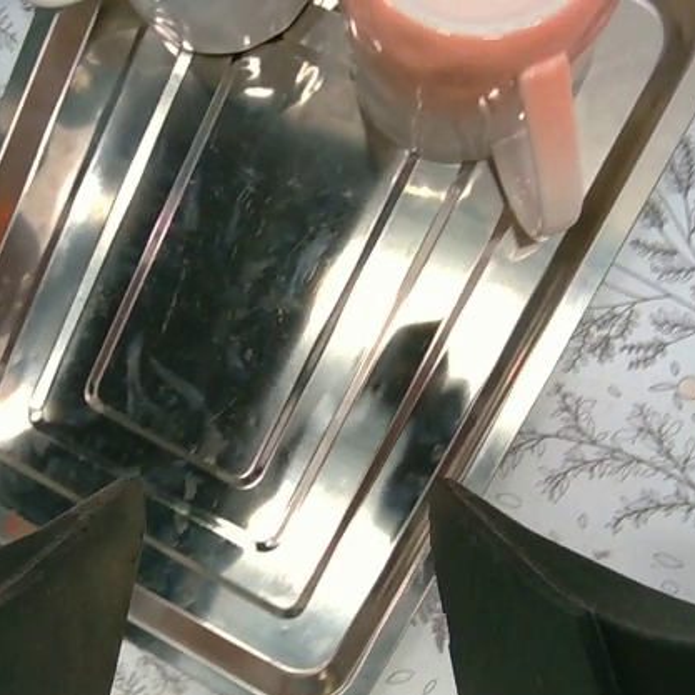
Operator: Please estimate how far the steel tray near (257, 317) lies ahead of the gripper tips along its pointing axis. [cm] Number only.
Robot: 13.0
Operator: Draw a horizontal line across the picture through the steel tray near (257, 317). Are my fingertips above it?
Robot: no
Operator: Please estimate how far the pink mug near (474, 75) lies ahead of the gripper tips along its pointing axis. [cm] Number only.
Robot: 10.7
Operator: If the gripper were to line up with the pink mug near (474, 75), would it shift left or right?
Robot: right
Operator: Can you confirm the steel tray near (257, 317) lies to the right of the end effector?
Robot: no
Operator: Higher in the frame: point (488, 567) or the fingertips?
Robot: the fingertips
